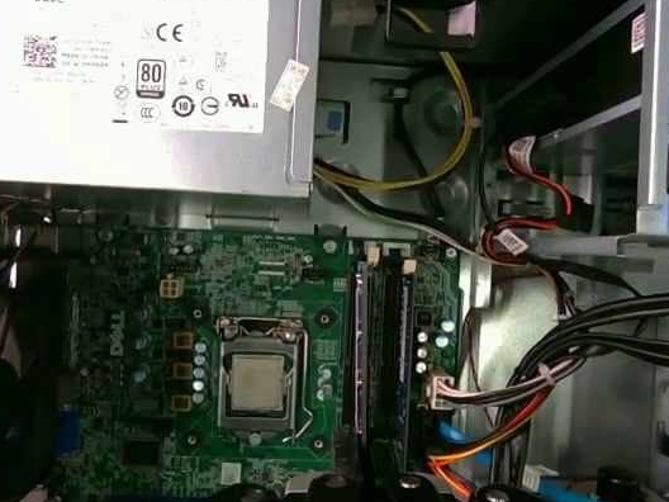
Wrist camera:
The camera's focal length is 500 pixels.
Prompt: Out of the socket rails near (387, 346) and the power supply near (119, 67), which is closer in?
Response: the power supply

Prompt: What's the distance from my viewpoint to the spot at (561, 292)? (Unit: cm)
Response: 27.5 centimetres

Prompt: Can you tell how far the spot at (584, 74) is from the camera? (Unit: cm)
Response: 21.1 centimetres

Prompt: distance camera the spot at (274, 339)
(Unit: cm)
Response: 29.3 centimetres

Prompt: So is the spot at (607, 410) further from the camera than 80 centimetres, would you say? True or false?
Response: false

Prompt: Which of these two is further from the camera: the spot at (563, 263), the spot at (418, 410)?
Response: the spot at (418, 410)

